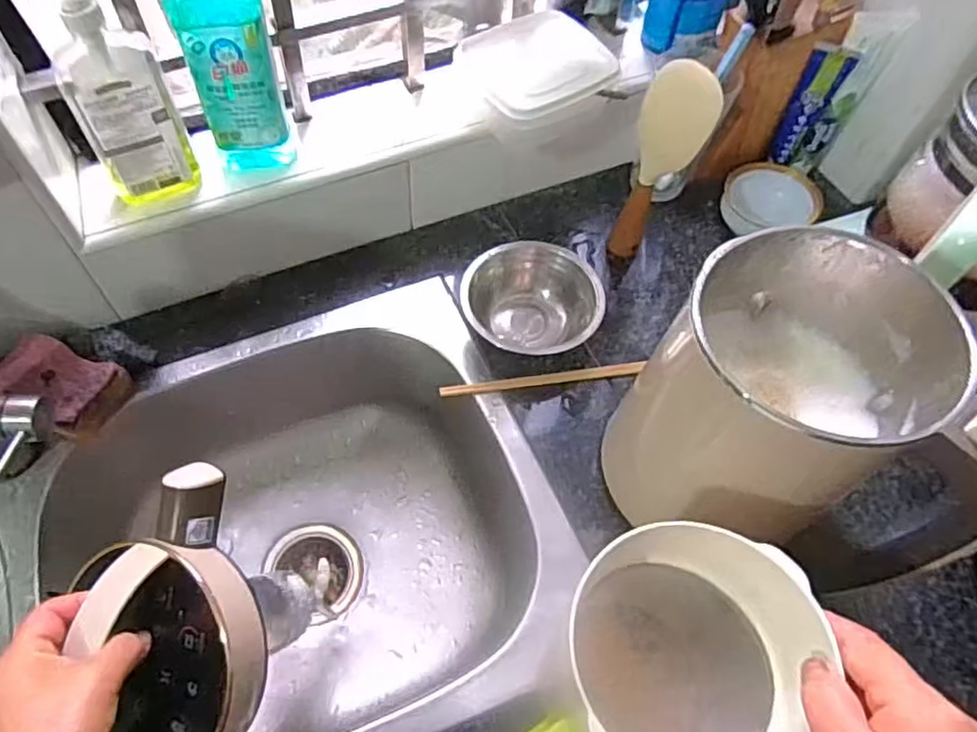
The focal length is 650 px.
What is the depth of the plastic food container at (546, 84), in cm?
65.8
